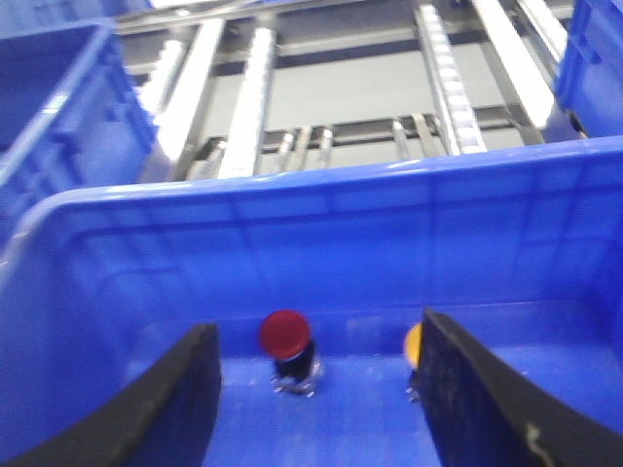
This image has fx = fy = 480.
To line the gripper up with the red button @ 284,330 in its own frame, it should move 2 cm to the left and 12 cm down.
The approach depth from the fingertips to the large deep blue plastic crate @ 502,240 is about 23 cm.
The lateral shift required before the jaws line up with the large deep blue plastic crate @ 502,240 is 14 cm to the right.
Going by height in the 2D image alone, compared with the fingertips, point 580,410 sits lower.
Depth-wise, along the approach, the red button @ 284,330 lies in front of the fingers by 20 cm.
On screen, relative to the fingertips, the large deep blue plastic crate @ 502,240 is higher.
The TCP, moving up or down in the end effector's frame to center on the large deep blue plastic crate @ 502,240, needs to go 7 cm down.
